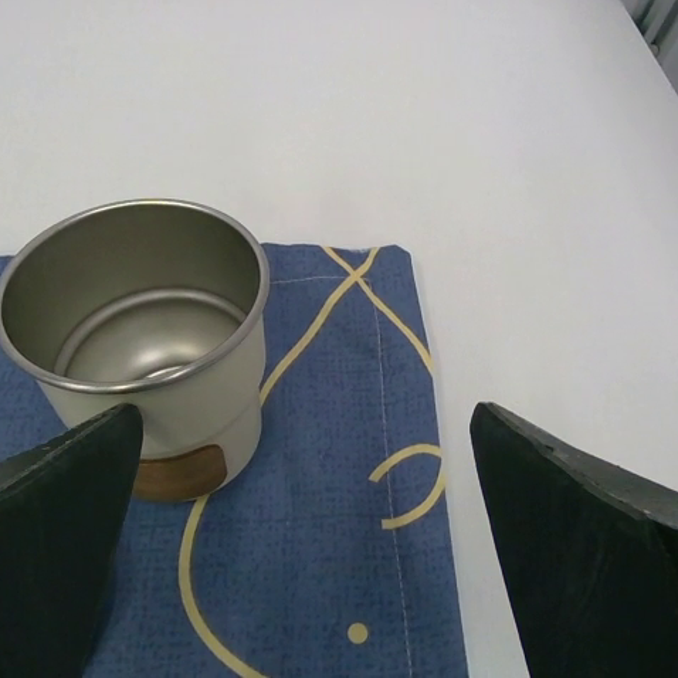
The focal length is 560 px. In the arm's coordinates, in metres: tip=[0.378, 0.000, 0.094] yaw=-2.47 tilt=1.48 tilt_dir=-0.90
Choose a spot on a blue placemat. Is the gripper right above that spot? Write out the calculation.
Blue placemat: at (309, 570)
Where the gripper would land: (301, 508)
Error right in the image ~ 0.004 m
Error up in the image ~ -0.022 m
Image right, in the arm's axes = (cos(yaw), sin(yaw)) = (cos(-2.47), sin(-2.47)) = (-0.783, -0.622)
Image up, in the arm's axes = (-sin(yaw), cos(yaw)) = (0.622, -0.783)
Move = error right * image right + error up * image up = 0.004 * (-0.783, -0.622) + (-0.022) * (0.622, -0.783) = (-0.017, 0.015) m
Goal = tip + move = (0.378, 0.000) + (-0.017, 0.015) = (0.361, 0.015) m
Distance to move = sqrt((-0.017)**2 + 0.015**2) = 0.023 m
Lined up (within 0.02 m)? 0.023 >= 0.02, so no
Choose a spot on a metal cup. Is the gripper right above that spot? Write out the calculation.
Metal cup: at (132, 302)
Where the gripper would land: (301, 508)
Error right in the image ~ -0.060 m
Error up in the image ~ 0.052 m
Image right, in the arm's axes = (cos(yaw), sin(yaw)) = (cos(-2.47), sin(-2.47)) = (-0.783, -0.622)
Image up, in the arm's axes = (-sin(yaw), cos(yaw)) = (0.622, -0.783)
Move = error right * image right + error up * image up = -0.060 * (-0.783, -0.622) + 0.052 * (0.622, -0.783) = (0.079, -0.003) m
Goal = tip + move = (0.378, 0.000) + (0.079, -0.003) = (0.457, -0.003) m
Distance to move = sqrt(0.079**2 + (-0.003)**2) = 0.079 m
Lined up (within 0.02 m)? 0.079 >= 0.02, so no
